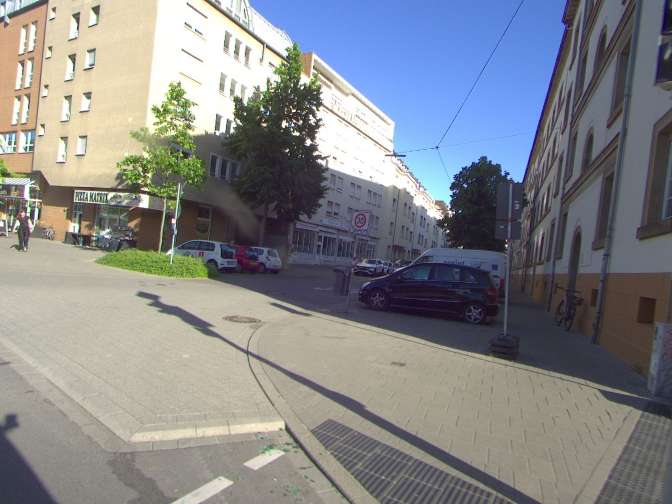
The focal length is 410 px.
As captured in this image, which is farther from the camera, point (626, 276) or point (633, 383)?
point (626, 276)

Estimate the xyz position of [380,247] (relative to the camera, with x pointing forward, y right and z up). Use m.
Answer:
(55.67, 5.96, 0.55)

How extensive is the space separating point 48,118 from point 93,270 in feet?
71.1

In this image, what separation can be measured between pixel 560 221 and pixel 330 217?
28143 millimetres

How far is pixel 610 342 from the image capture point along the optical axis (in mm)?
8686

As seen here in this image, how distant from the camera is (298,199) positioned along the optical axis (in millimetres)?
28837

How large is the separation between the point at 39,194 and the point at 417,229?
54.8 m

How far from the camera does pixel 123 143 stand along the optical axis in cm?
2482

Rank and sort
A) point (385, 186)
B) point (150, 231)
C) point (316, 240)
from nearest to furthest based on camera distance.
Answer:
1. point (150, 231)
2. point (316, 240)
3. point (385, 186)

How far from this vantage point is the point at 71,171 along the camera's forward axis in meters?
27.5

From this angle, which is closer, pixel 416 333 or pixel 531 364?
pixel 531 364

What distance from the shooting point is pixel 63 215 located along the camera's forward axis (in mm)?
30328

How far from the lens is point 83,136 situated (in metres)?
27.0

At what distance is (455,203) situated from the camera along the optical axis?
128ft

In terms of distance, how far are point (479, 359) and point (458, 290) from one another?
506 cm

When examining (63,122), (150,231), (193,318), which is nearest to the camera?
(193,318)

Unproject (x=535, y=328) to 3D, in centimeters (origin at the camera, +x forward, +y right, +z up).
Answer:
(1156, 555, -204)

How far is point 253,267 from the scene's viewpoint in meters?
22.0

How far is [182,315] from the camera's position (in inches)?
318

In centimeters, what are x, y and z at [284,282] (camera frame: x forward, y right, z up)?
(2000, -247, -141)

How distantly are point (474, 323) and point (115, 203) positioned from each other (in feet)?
73.6

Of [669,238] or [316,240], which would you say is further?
[316,240]

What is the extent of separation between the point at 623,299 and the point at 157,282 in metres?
12.7
